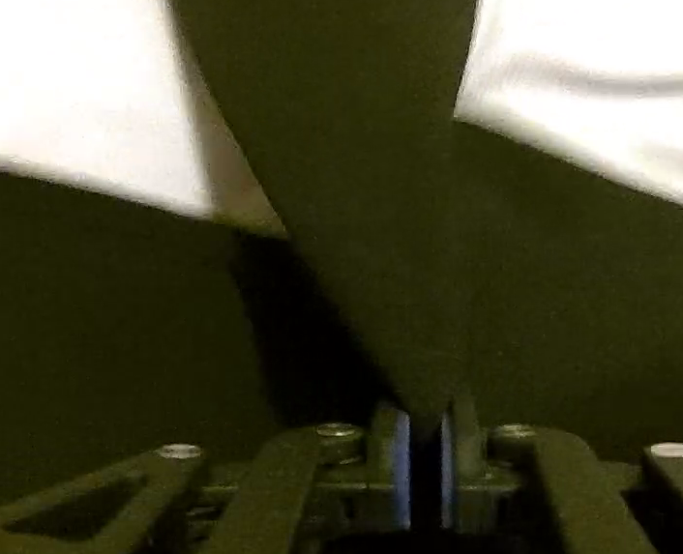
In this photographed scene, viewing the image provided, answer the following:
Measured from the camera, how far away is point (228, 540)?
0.077m

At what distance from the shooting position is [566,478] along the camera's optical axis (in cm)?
8.8

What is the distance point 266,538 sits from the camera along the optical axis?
7.8 centimetres

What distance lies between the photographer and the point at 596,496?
0.082 metres

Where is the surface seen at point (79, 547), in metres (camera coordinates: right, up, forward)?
(-0.029, -0.030, 0.072)

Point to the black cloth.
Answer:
(337, 72)

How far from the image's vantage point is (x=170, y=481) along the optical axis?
0.299ft

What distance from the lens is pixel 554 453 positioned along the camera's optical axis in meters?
0.096

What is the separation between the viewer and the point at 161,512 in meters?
0.083

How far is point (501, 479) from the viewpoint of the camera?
3.91 inches
